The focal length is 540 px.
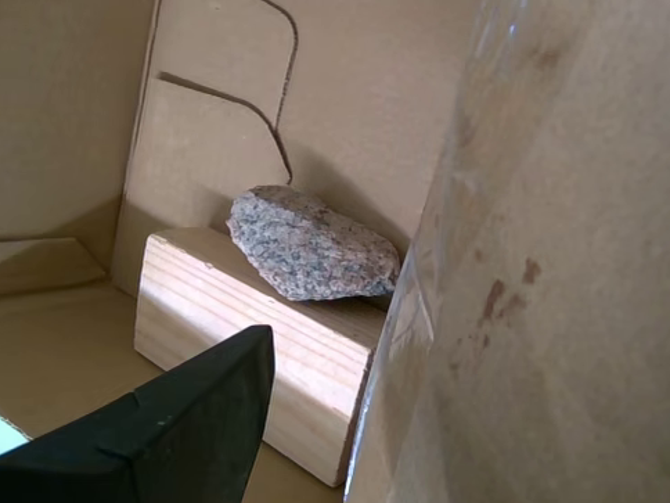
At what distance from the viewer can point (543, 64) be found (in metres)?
0.064

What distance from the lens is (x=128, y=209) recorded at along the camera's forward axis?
0.316 meters

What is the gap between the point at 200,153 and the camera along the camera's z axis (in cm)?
28.0

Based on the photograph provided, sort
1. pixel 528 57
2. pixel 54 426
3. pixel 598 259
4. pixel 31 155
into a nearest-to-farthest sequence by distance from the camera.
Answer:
pixel 598 259, pixel 528 57, pixel 54 426, pixel 31 155

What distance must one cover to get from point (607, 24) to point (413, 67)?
0.167 metres

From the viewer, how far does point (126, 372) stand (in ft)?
0.831

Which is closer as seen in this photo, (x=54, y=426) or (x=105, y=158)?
(x=54, y=426)

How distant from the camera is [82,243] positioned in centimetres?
30.9

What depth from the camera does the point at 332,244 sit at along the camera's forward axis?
20.9cm

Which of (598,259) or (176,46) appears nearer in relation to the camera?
(598,259)

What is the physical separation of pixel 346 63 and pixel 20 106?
0.152m

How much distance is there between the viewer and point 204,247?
0.249 metres

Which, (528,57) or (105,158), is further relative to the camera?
(105,158)

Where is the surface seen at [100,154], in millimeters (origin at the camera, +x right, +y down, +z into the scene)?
(-124, -52, 299)

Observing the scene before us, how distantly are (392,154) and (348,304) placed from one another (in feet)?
0.209

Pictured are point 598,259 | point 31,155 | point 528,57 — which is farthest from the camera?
point 31,155

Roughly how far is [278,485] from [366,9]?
193 mm

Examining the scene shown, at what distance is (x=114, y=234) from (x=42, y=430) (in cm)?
13.9

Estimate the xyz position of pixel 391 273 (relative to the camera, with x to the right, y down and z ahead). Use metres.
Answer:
(0.022, 0.008, 0.207)

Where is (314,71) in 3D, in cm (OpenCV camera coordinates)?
(-0.8, -7.9, 23.9)

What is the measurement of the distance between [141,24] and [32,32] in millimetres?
55

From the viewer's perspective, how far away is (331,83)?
235 millimetres

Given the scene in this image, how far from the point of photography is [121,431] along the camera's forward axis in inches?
2.59
